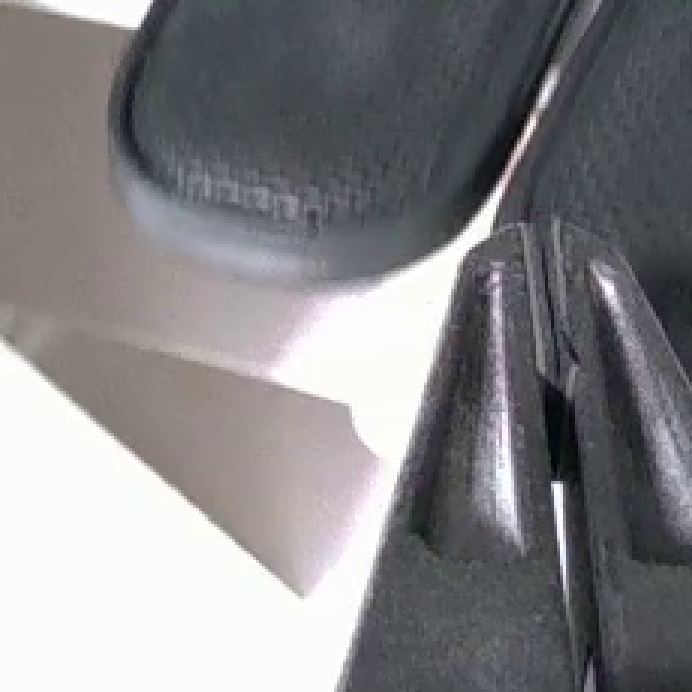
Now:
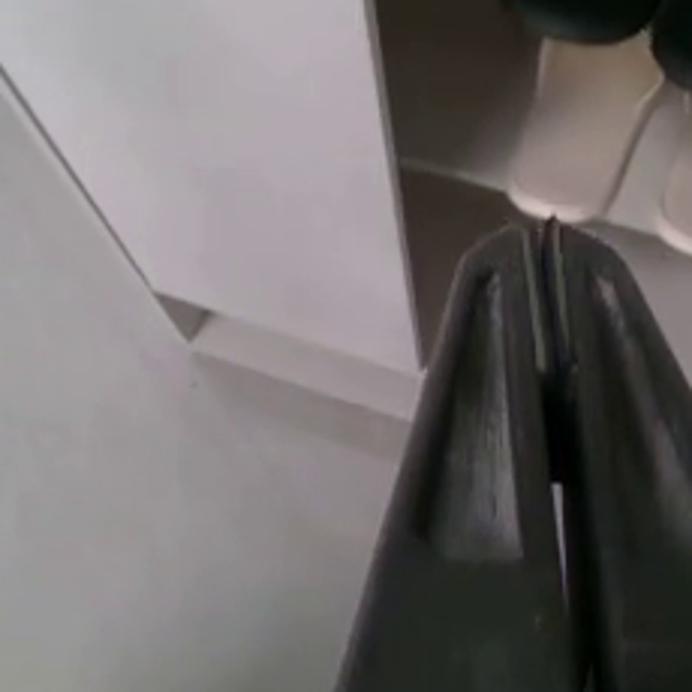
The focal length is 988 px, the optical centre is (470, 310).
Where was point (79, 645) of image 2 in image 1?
out of view
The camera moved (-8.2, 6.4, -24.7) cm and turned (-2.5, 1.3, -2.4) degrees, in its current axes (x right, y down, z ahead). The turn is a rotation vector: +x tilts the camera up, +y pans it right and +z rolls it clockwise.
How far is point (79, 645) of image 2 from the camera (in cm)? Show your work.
In image 1: out of view, so can't triangulate
Depth ≈ 85.2 cm
